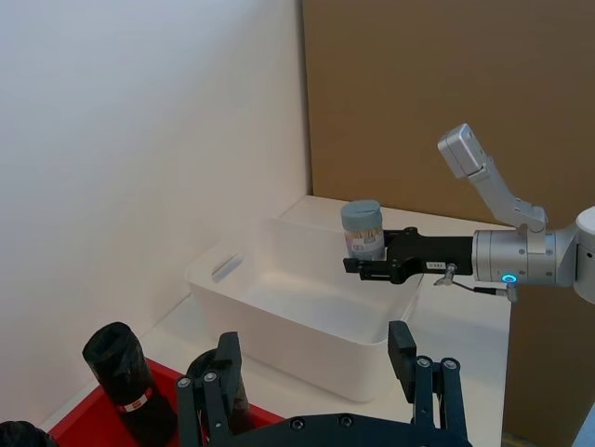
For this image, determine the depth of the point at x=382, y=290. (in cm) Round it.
about 57 centimeters
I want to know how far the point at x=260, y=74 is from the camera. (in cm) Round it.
about 71 centimeters
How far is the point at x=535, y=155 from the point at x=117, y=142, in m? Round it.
about 0.71 meters
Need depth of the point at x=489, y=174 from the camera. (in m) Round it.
about 0.35 meters
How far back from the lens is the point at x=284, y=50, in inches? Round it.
about 30 inches
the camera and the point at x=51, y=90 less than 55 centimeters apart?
yes
